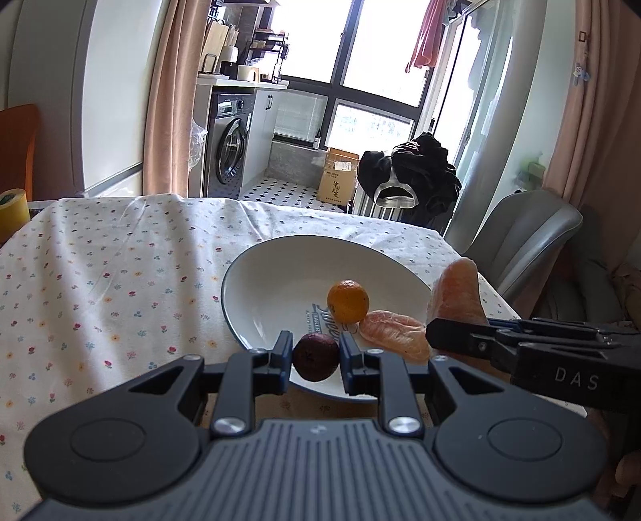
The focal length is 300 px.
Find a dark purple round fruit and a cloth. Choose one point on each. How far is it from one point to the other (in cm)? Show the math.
Dark purple round fruit: at (315, 357), depth ≈ 12.8 cm
Cloth: at (100, 281), depth ≈ 24.3 cm
Gap in the image plane ≈ 22.0 cm
Depth gap = 24.3 − 12.8 = 11.5 cm
Distance = √(gap in the image plane² + depth gap²) = √(22.0² + 11.5²) = 24.8 cm
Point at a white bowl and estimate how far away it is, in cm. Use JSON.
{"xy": [277, 289], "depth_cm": 28.3}
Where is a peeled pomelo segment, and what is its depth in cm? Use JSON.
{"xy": [395, 331], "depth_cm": 24.8}
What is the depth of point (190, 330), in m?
0.225
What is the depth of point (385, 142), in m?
2.568
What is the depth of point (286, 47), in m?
2.111
